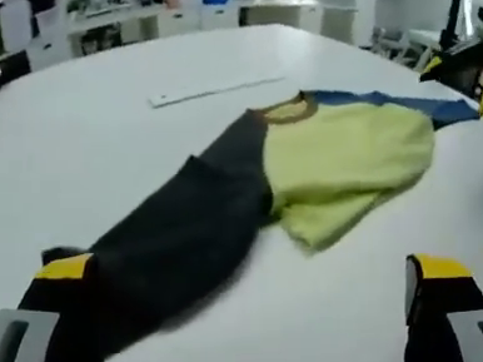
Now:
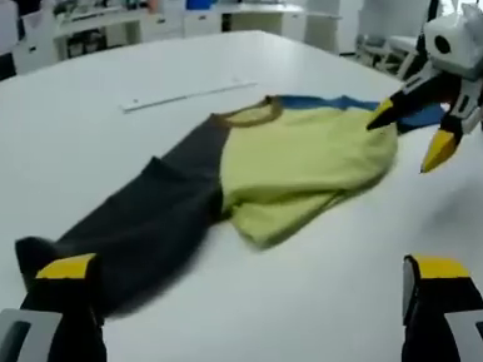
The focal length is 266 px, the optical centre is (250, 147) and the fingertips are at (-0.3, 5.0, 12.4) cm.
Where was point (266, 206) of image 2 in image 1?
[317, 207]
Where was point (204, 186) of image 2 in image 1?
[249, 185]
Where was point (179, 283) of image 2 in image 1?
[233, 289]
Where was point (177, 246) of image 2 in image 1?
[226, 250]
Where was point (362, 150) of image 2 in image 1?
[402, 146]
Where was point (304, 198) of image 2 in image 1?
[352, 198]
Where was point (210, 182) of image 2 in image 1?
[256, 181]
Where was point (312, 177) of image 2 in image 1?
[358, 175]
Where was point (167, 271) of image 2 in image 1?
[220, 276]
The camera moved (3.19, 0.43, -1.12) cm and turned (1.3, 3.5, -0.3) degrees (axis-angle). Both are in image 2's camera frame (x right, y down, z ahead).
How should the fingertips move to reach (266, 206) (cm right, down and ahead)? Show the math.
In image 1: (317, 207)
Lens distortion: small
With the camera's turn undone = (317, 207) rotated by (-1.3, -3.5, 0.3) degrees = (300, 213)
Disparity in x = 300 − 266 = 34 px
Pixels from centre = 300 − 250 = 50 px
Depth = (focal length × move right − pixels from centre × move ahead) ÷ disparity = (266 × 3.19 − 50 × (-1.12)) ÷ 34 = (848.54 − (-56)) ÷ 34 = 904.54 ÷ 34 = 26.6 cm
Right of the camera = (x − centre x) × depth ÷ focal length = (266 − 250) × 26.6 ÷ 266 = 1.6 cm
Down from the camera = (y − centre y) × depth ÷ focal length = (206 − 147) × 26.6 ÷ 266 = 5.9 cm
From the fingertips = (right, down, depth) − fingertips = (1.6, 5.9, 26.6) − (-0.3, 5.0, 12.4) = (1.9, 0.9, 14.2) cm
Would the fingertips close on that exact spot? no
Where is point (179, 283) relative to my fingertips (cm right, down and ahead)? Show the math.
In image 1: (233, 289)
Lens distortion: too large to triangulate
Depth ≈ 19.1 cm
Right of the camera ≈ -5.8 cm
Down from the camera ≈ 11.0 cm
From the fingertips = (right, down, depth) − fingertips = (-5.8, 11.0, 19.1) − (-0.3, 5.0, 12.4) = (-5.5, 6.0, 6.7) cm
Would the fingertips close on that exact spot? no
